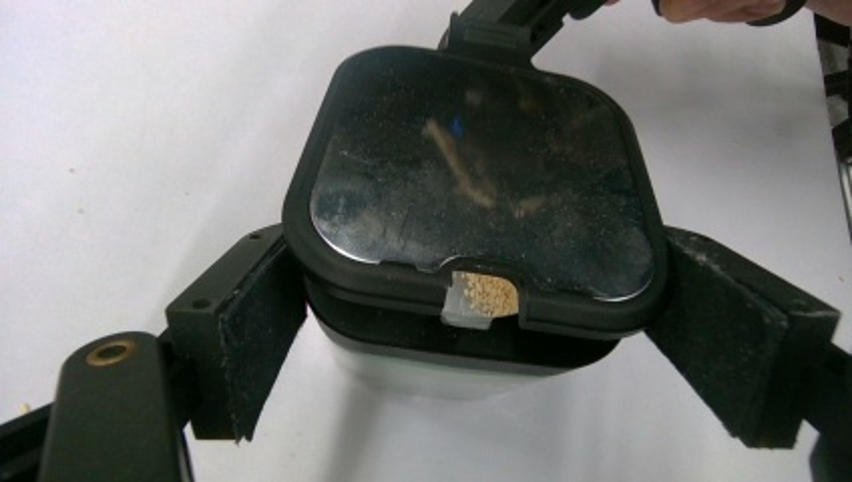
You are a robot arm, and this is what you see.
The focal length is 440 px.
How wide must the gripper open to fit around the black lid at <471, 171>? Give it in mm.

68 mm

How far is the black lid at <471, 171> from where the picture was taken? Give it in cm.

8.2 cm

